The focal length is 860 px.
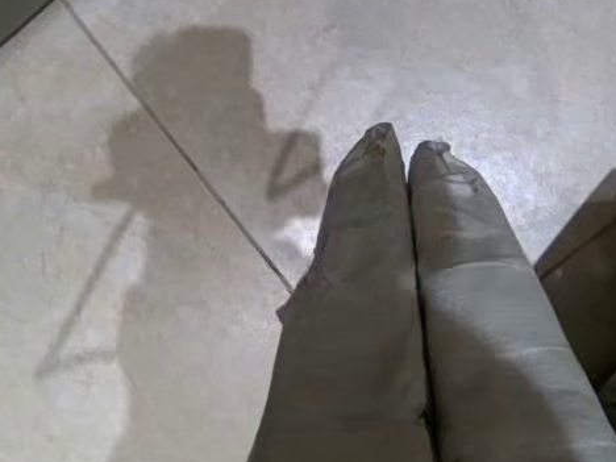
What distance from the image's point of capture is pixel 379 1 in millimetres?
618

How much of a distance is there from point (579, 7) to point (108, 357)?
1.412 feet

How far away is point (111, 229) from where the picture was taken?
633 millimetres

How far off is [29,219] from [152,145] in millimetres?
106

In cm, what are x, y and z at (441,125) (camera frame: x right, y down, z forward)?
(9.8, -7.7, 62.4)

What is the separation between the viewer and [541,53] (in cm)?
61.8

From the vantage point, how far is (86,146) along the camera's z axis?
24.77 inches

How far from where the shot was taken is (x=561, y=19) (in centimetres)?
61.5

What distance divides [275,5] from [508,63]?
174 millimetres

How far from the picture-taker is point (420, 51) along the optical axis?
620 millimetres

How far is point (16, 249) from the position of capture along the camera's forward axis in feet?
2.087

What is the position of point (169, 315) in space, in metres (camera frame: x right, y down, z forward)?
(-0.102, 0.062, 0.636)

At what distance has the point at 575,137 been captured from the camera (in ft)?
2.038

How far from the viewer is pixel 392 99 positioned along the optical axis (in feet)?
2.044

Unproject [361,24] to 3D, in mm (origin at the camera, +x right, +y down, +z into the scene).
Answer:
(39, -150, 620)

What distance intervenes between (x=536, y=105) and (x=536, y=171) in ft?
0.158

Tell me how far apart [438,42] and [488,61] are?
1.53 inches
